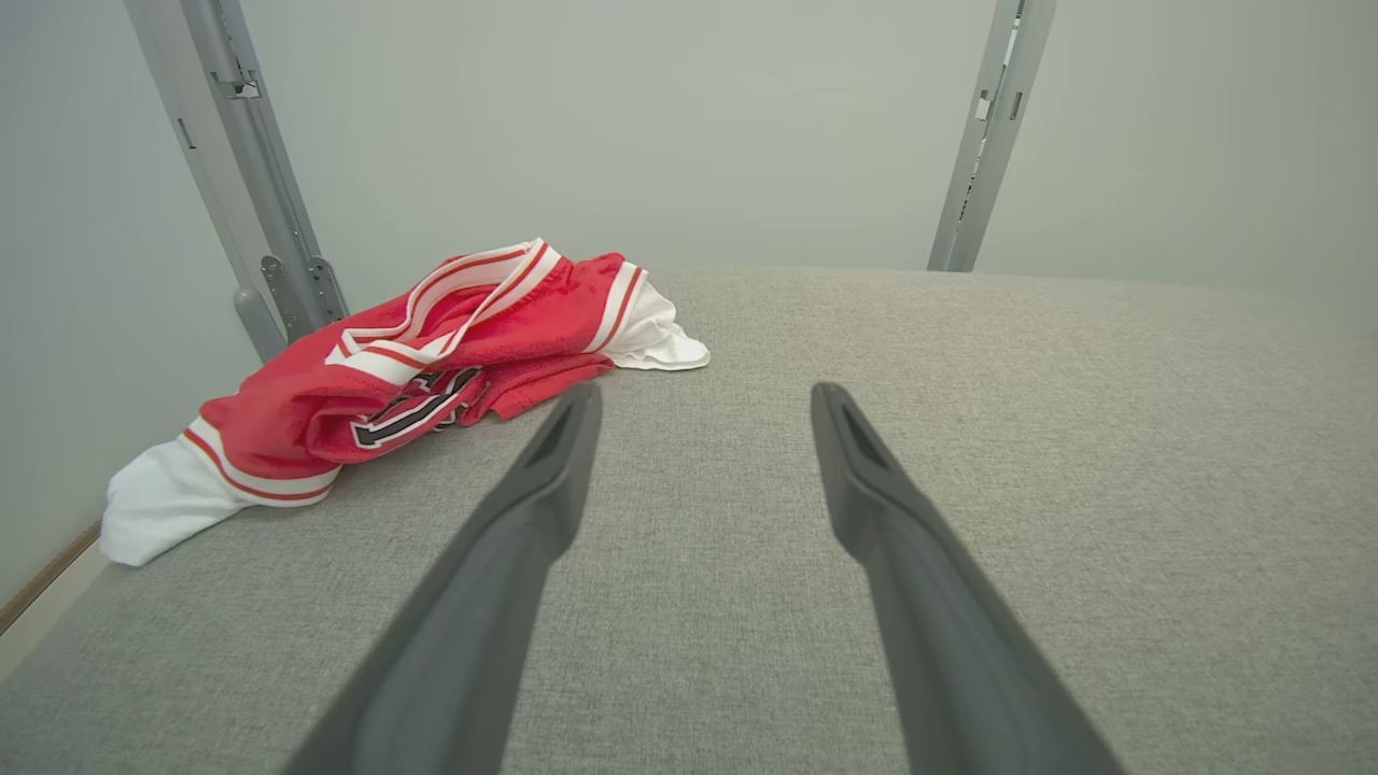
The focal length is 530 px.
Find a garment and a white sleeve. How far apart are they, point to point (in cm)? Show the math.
Garment: pixel (519, 321), depth ≈ 30.6 cm
White sleeve: pixel (652, 346), depth ≈ 33.9 cm
Difference across the image ≈ 7.7 cm
Depth difference = 33.9 − 30.6 = 3.3 cm
Total distance = √(difference across the image² + depth difference²) = √(7.7² + 3.3²) = 8.4 cm
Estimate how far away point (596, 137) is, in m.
0.728
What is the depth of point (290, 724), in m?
0.173
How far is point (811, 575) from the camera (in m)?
0.218
